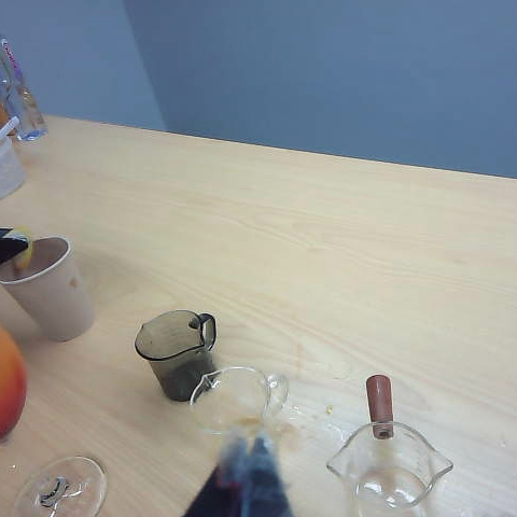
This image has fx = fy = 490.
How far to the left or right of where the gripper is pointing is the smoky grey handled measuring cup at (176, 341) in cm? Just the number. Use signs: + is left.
+10.4
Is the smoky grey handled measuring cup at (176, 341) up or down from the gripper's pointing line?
down
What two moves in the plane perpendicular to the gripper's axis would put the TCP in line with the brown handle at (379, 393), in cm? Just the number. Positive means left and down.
-6.6, +19.2
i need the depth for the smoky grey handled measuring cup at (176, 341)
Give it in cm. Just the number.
44.0
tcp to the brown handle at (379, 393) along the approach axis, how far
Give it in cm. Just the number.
19.3
